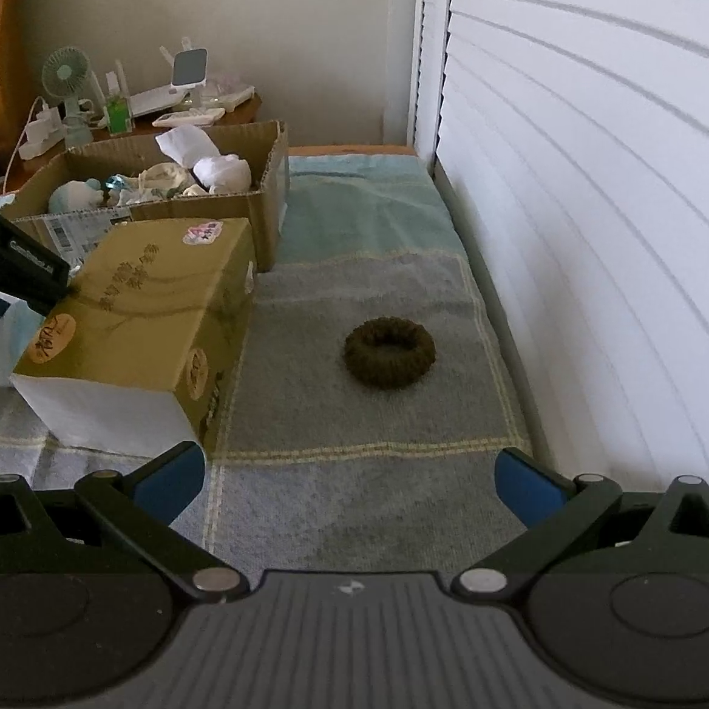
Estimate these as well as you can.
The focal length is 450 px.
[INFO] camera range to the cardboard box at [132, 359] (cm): 17.7
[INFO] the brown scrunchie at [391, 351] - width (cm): 4.8
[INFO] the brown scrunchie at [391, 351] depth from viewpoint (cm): 24.3
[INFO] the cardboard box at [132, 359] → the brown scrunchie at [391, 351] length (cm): 13.2
